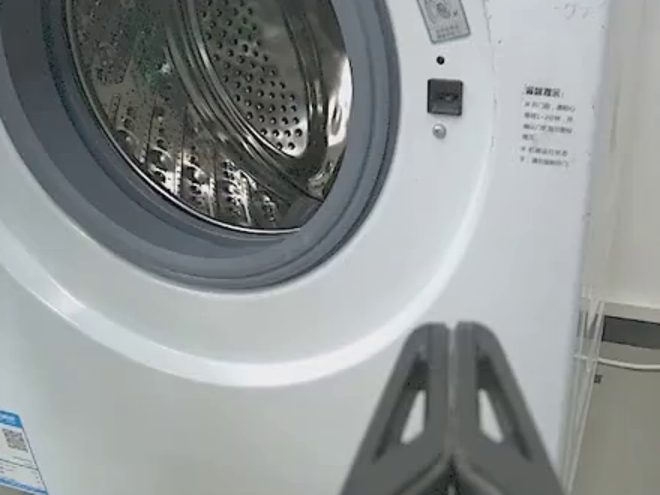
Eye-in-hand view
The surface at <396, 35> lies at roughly 464 mm from the camera.
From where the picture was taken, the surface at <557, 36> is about 401 mm away.
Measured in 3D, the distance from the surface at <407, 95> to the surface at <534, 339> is 181 mm.
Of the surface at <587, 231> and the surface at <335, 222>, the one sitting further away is the surface at <335, 222>.
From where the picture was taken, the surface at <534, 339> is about 481 mm away.
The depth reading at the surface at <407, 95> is 474 mm.
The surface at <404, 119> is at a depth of 482 mm.
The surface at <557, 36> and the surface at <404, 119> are 116 mm apart.
